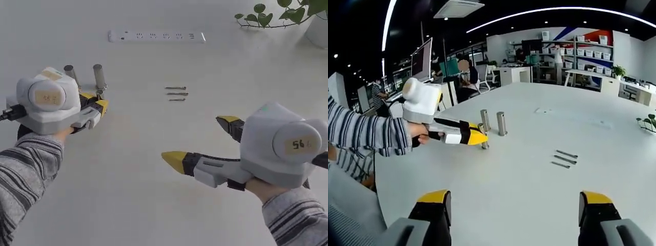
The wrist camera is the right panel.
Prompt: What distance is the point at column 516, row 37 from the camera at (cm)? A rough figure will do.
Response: 507 centimetres, roughly.

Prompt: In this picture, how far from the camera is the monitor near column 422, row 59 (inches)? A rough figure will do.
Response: Looks like 26 inches.

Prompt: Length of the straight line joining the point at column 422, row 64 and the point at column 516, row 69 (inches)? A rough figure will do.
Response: That's roughly 127 inches.

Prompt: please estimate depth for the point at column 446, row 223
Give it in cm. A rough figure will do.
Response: 7 centimetres.

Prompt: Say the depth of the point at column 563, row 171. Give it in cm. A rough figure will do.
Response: Roughly 21 centimetres.

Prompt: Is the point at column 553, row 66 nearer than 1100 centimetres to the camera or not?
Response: yep

